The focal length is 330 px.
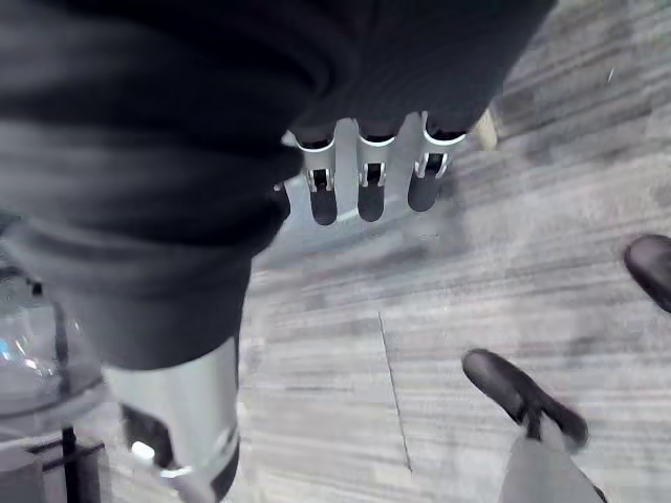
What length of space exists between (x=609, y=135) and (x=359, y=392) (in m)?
0.566

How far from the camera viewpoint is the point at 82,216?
5.2 centimetres

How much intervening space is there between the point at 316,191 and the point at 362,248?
0.464m

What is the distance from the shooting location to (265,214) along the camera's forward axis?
0.068 m

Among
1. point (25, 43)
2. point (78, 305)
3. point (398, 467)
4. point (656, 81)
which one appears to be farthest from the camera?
point (398, 467)

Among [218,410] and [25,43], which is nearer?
[25,43]

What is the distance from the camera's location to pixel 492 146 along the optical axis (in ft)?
1.679

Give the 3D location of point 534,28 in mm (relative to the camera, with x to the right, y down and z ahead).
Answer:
(48, -53, 73)

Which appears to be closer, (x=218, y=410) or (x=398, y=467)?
(x=218, y=410)

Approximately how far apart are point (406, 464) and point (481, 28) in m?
0.686

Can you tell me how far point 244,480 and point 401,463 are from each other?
0.488 m

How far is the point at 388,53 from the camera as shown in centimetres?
6.6

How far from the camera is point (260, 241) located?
6.9cm

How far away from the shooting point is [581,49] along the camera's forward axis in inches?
18.08

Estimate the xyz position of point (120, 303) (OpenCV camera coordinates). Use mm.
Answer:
(-36, 7, 60)

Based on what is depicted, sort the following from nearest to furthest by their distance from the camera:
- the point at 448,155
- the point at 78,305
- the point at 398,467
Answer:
1. the point at 78,305
2. the point at 448,155
3. the point at 398,467

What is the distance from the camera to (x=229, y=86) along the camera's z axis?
50 millimetres

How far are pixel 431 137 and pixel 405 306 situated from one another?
48.9 centimetres

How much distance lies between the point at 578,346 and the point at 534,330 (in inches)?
2.26

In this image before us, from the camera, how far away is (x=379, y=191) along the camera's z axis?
17.4 cm

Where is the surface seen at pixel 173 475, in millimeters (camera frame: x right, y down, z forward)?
(-36, 51, 82)

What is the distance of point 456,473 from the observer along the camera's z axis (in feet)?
1.821

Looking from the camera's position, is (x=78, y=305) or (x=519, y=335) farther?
(x=519, y=335)
